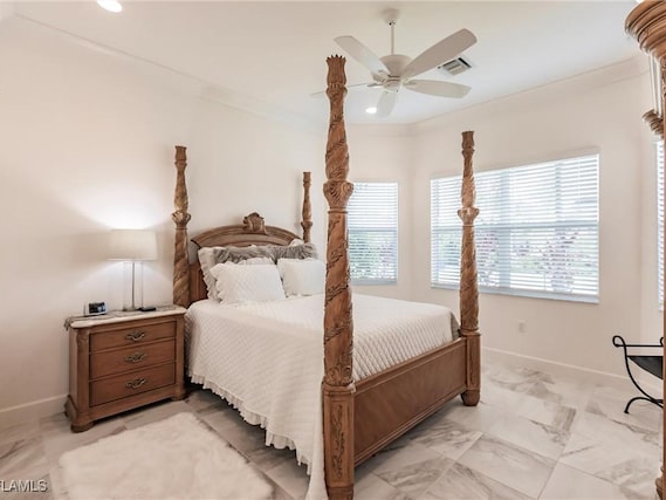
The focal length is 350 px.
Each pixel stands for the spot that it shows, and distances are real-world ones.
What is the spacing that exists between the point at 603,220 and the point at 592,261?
0.40 meters

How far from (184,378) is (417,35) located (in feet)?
11.1

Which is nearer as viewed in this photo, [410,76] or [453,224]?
[410,76]

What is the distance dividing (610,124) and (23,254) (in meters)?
5.05

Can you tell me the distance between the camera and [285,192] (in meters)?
4.45

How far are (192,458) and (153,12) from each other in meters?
2.98

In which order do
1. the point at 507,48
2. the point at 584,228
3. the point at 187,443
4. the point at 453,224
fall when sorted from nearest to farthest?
the point at 187,443 → the point at 507,48 → the point at 584,228 → the point at 453,224

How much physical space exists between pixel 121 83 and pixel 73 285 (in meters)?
1.78

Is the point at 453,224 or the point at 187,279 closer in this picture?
the point at 187,279

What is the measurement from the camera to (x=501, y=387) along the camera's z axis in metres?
3.27

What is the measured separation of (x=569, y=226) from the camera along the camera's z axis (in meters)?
3.46

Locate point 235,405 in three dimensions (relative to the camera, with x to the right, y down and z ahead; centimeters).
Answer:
(-70, 112, 254)

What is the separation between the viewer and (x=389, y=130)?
15.9 ft

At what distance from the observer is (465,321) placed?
9.58ft

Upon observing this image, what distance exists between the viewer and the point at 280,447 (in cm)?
209

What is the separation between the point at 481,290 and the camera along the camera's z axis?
4.16 m

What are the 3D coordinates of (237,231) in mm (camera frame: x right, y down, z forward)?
(-1050, -205, 3866)

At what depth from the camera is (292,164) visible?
178 inches

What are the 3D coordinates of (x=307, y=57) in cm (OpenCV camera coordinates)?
(-22, -166, 303)

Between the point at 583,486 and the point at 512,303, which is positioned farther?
the point at 512,303

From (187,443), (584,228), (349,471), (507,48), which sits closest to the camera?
(349,471)

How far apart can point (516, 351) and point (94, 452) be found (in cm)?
389

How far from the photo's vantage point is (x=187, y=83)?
3.44 meters
